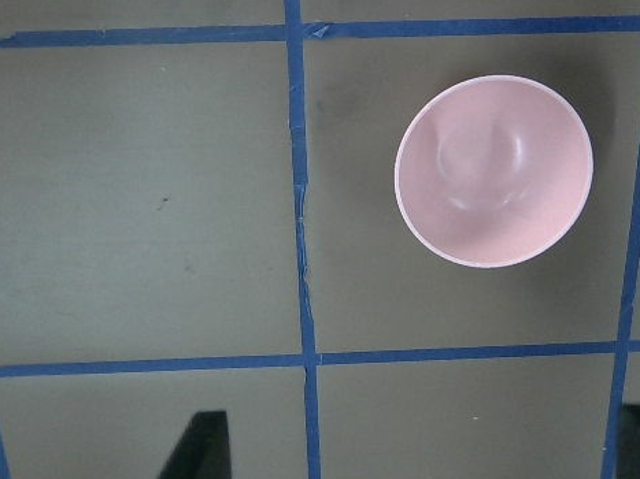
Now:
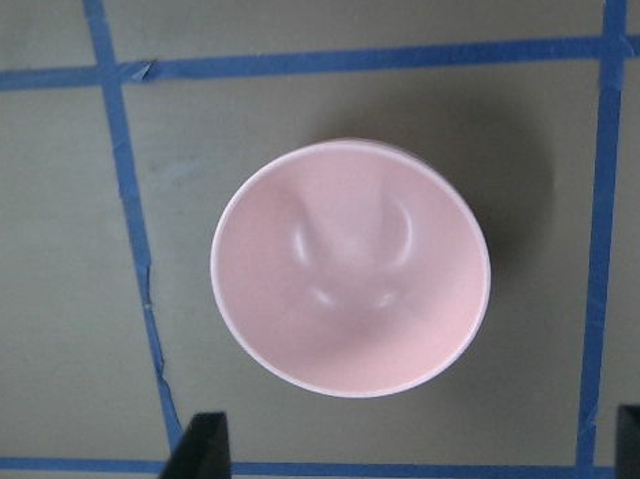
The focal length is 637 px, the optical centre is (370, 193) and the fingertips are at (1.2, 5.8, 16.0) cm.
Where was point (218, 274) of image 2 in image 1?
[399, 175]
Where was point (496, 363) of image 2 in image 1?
[565, 259]
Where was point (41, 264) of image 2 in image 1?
[215, 184]
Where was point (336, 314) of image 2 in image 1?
[459, 215]
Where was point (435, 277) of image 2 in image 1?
[536, 187]
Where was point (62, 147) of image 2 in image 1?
[247, 88]
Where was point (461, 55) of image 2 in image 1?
[557, 26]
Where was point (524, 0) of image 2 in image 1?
out of view
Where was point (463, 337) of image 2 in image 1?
[565, 223]
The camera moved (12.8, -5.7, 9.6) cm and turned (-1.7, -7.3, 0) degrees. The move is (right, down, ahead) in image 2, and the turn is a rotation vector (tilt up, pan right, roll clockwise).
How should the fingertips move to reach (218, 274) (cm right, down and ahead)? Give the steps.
Same point in image 1: (399, 175)
Lens distortion: small
Corrected for the turn = (399, 175) rotated by (1.7, 7.3, 0) degrees = (481, 156)
Parallax in x = 481 − 218 = 263 px
Pixels from centre = 481 − 370 = 111 px
Depth = (focal length × move right − pixels from centre × move ahead) ÷ parallax = (637 × 12.8 − 111 × 9.6) ÷ 263 = (8153.6 − 1065.6) ÷ 263 = 7088 ÷ 263 = 27.0 cm
Right of the camera = (x − centre x) × depth ÷ focal length = (218 − 370) × 27.0 ÷ 637 = -6.4 cm
Down from the camera = (y − centre y) × depth ÷ focal length = (274 − 193) × 27.0 ÷ 637 = 3.4 cm
From the fingertips = (right, down, depth) − fingertips = (-6.4, 3.4, 27.0) − (1.2, 5.8, 16.0) = (-7.6, -2.4, 11.0) cm
If I closed now, would that point be between the fingertips? no
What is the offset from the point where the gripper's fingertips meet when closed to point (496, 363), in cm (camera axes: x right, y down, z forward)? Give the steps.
Same point in image 1: (565, 259)
Lens distortion: small
Corrected for the turn = (565, 259) rotated by (1.7, 7.3, 0) degrees = (657, 243)
Parallax in x = 657 − 496 = 161 px
Pixels from centre = 657 − 370 = 287 px
Depth = (focal length × move right − pixels from centre × move ahead) ÷ parallax = (637 × 12.8 − 287 × 9.6) ÷ 161 = (8153.6 − 2755.2) ÷ 161 = 5398.4 ÷ 161 = 33.5 cm
Right of the camera = (x − centre x) × depth ÷ focal length = (496 − 370) × 33.5 ÷ 637 = 6.6 cm
Down from the camera = (y − centre y) × depth ÷ focal length = (363 − 193) × 33.5 ÷ 637 = 8.9 cm
From the fingertips = (right, down, depth) − fingertips = (6.6, 8.9, 33.5) − (1.2, 5.8, 16.0) = (5.4, 3.1, 17.5) cm
If I closed now, would that point be between the fingertips? no
